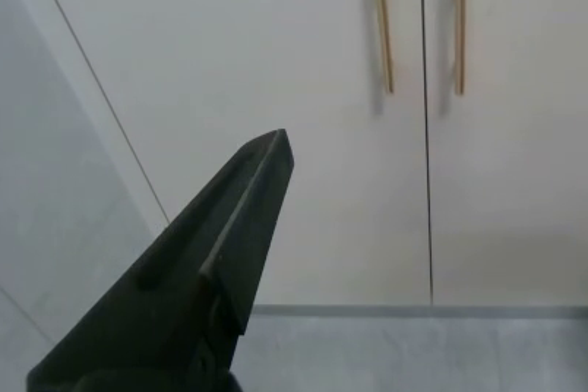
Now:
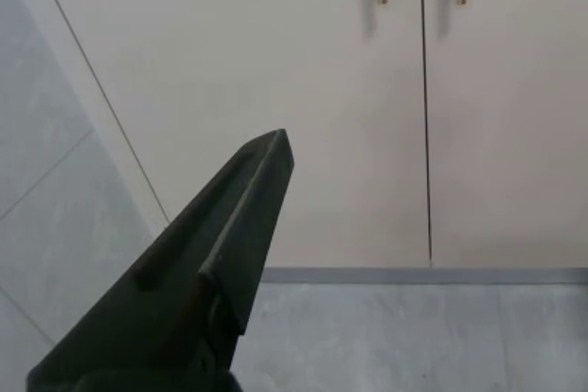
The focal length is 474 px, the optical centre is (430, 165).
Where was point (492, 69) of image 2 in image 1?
[488, 142]
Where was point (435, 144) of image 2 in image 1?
[436, 202]
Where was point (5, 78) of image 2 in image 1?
[51, 156]
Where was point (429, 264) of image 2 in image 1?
[429, 301]
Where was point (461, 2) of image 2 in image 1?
[459, 92]
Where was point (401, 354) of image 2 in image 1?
[404, 387]
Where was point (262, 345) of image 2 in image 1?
[273, 378]
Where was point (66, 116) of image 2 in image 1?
[101, 181]
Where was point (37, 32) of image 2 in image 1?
[77, 111]
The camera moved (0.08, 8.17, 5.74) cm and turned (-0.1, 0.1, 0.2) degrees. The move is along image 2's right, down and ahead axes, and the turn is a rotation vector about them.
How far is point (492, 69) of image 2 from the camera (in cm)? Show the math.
Match in image 1: (488, 142)
Lens distortion: small
With the camera's turn undone = (488, 142) rotated by (0.1, -0.1, -0.2) degrees = (487, 141)
Disparity in y = 141 - 69 = 72 px
Pixels from centre = 141 - 165 = -24 px
Depth = (focal length * move down - pixels from centre * move ahead) / disparity = (474 * 8.17 - (-24) * 5.74) / 72 = (3872.58 - (-137.76)) / 72 = 4010.34 / 72 = 55.7 cm
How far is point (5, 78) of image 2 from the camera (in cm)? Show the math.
Match in image 1: (51, 156)
Lens distortion: too large to triangulate
Depth: about 48.7 cm
